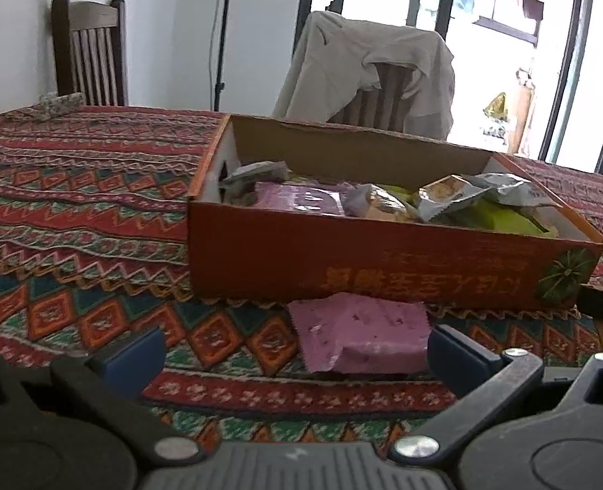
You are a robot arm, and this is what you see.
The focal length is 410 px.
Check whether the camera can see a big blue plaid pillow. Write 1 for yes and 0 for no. 0
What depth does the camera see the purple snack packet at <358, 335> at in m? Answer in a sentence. The purple snack packet at <358, 335> is at a depth of 0.218 m.
